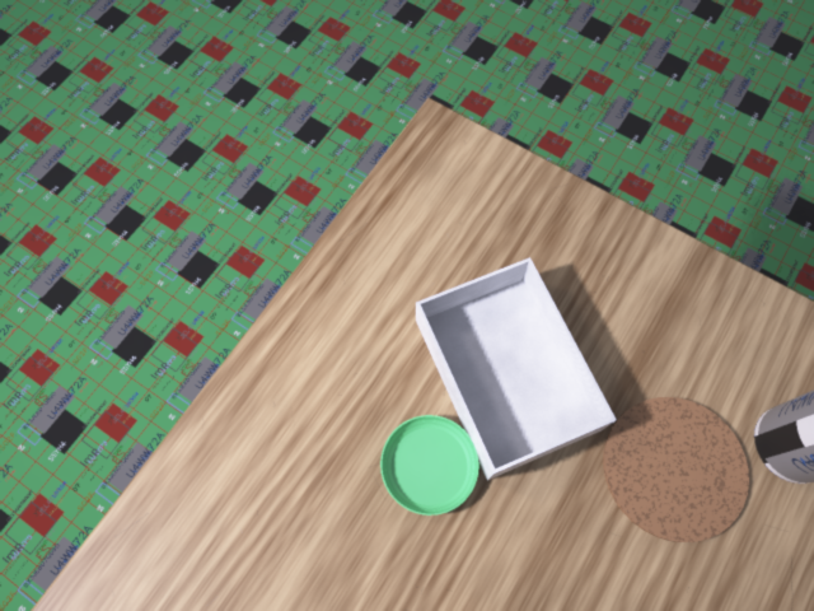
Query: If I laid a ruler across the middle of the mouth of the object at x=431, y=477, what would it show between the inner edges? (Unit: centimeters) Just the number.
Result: 6
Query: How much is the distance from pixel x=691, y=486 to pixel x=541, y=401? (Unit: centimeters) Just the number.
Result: 11
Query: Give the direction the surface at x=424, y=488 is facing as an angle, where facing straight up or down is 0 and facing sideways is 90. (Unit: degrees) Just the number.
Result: 0
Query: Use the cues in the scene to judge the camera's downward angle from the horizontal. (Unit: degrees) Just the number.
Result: 69
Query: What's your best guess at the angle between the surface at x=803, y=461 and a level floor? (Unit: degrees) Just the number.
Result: 90
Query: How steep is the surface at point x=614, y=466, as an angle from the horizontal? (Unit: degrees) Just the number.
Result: 0
